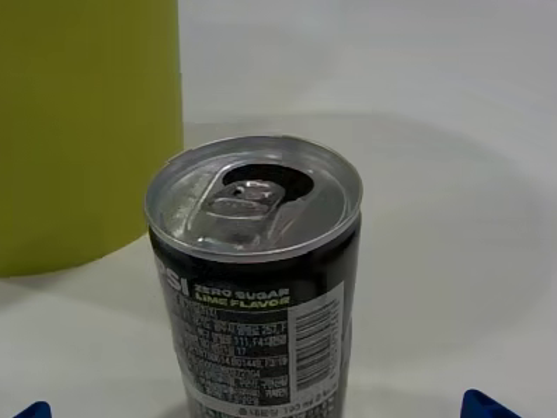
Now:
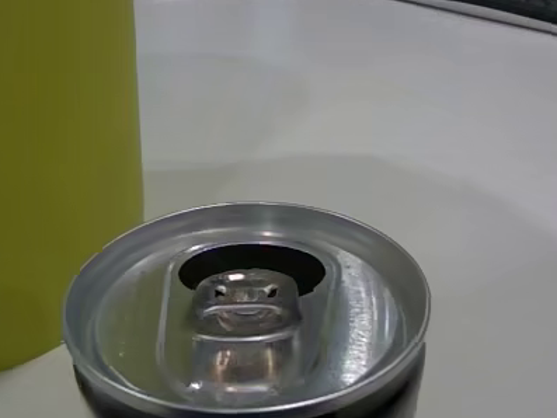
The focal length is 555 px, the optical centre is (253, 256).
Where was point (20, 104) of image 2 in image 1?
[89, 60]
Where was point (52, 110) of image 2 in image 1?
[112, 65]
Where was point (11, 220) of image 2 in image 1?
[82, 147]
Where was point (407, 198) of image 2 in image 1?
[406, 147]
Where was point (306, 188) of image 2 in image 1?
[321, 137]
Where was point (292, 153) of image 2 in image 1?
[313, 109]
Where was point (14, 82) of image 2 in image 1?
[86, 44]
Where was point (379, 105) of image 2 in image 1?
[398, 68]
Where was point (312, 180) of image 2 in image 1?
[327, 131]
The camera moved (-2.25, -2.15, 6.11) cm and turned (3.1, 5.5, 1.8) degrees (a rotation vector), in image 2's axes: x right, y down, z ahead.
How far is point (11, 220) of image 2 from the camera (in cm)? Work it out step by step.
In image 1: (82, 147)
Lens distortion: small
With the camera's turn undone = (82, 147) rotated by (-3.1, -5.5, -1.8) degrees = (21, 181)
Shift in y = 181 - 220 = -39 px
Pixels from centre = 181 - 256 = -75 px
Depth = (focal length × move down - pixels from centre × move ahead) / shift = (555 × (-2.15) - (-75) × 6.11) / (-39) = (-1193.25 - (-458.25)) / (-39) = -735 / (-39) = 18.8 cm
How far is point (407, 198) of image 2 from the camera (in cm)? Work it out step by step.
In image 1: (406, 147)
Lens distortion: small
With the camera's turn undone = (406, 147) rotated by (-3.1, -5.5, -1.8) degrees = (346, 176)
Shift in x = 346 - 407 = -61 px
Pixels from centre = 346 - 253 = 93 px
Depth = (focal length × move right - pixels from centre × move ahead) / shift = (555 × (-2.25) - 93 × 6.11) / (-61) = (-1248.75 - 568.23) / (-61) = -1816.98 / (-61) = 29.8 cm
